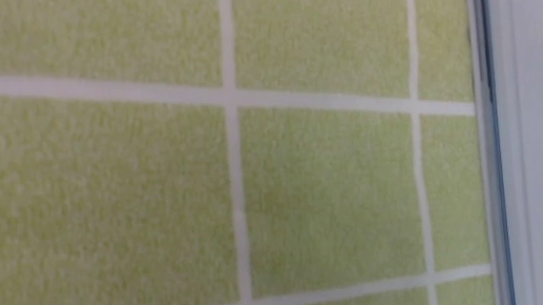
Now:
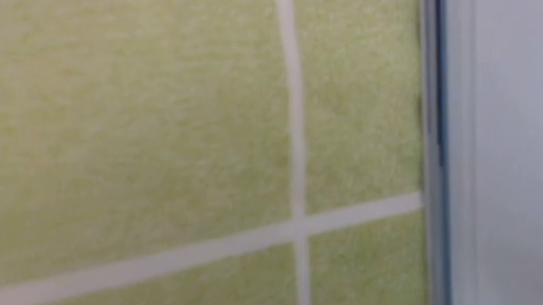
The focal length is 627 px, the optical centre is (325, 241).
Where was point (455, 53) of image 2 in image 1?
[506, 11]
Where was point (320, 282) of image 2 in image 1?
[427, 148]
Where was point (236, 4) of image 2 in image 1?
out of view
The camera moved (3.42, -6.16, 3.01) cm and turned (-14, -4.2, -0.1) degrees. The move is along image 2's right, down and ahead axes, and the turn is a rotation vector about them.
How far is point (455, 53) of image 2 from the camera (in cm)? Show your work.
Same point in image 1: (506, 11)
Lens distortion: small
With the camera's turn undone = (506, 11) rotated by (14, 4.2, 0.1) degrees = (587, -193)
Disparity in y = -193 − 53 = -246 px
Pixels from centre = -193 − 241 = -434 px
Depth = (focal length × move down − pixels from centre × move ahead) ÷ disparity = (627 × (-6.16) − (-434) × 3.01) ÷ (-246) = (-3862.32 − (-1306.34)) ÷ (-246) = -2555.98 ÷ (-246) = 10.4 cm
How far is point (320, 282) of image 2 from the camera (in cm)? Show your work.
Same point in image 1: (427, 148)
Lens distortion: small
With the camera's turn undone = (427, 148) rotated by (14, 4.2, 0.1) degrees = (484, -21)
Disparity in y = -21 − 282 = -303 px
Pixels from centre = -21 − 241 = -262 px
Depth = (focal length × move down − pixels from centre × move ahead) ÷ disparity = (627 × (-6.16) − (-262) × 3.01) ÷ (-303) = (-3862.32 − (-788.62)) ÷ (-303) = -3073.7 ÷ (-303) = 10.1 cm
